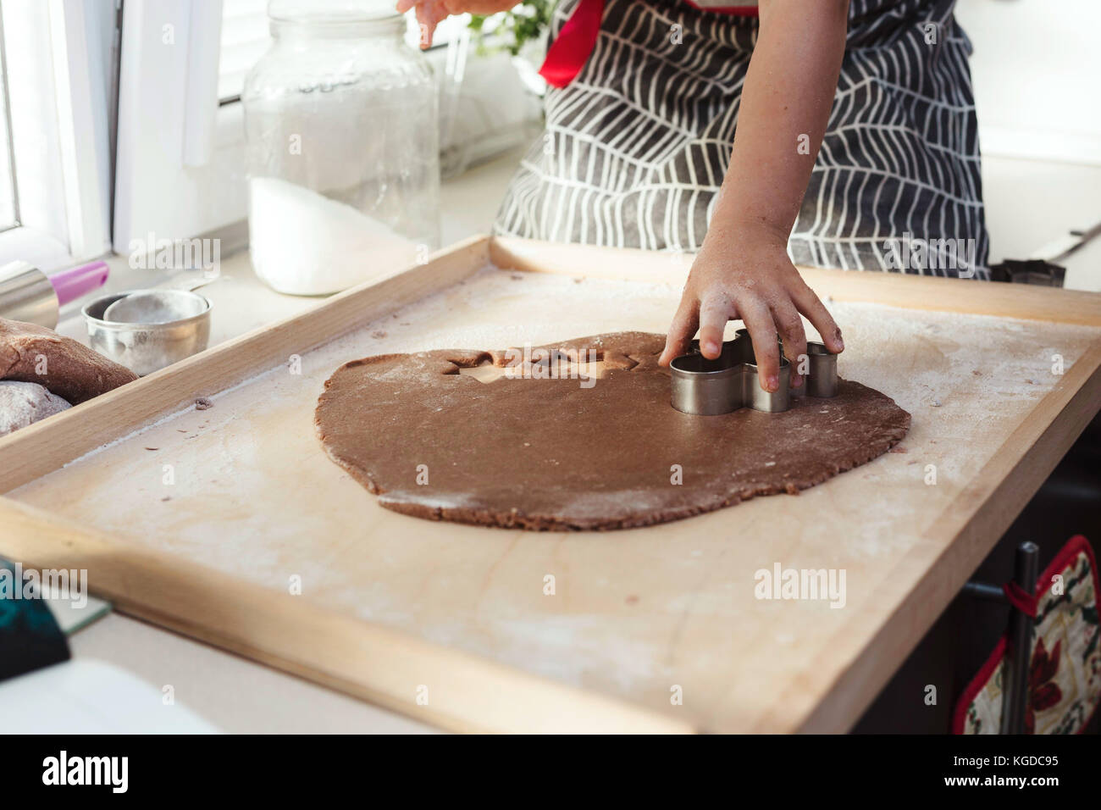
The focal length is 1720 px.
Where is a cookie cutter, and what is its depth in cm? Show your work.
Location: (742, 378)
Endpoints: (674, 382), (835, 374)
Apparent size = sqrt((835 - 674)**2 + (382 - 374)**2) = 161 px
True size ~ 9.1 cm
Depth = focal length * true size / apparent size = 1720 * 9.1 / 161 = 97.2 cm
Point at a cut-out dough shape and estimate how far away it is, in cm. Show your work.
Location: (579, 438)
Endpoints: (319, 433), (896, 442)
Apparent size = sqrt((896 - 319)**2 + (442 - 433)**2) = 577 px
True size ~ 31.4 cm
Depth = focal length * true size / apparent size = 1720 * 31.4 / 577 = 93.6 cm
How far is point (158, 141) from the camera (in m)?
1.308
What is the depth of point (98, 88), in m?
1.262
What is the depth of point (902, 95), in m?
1.416
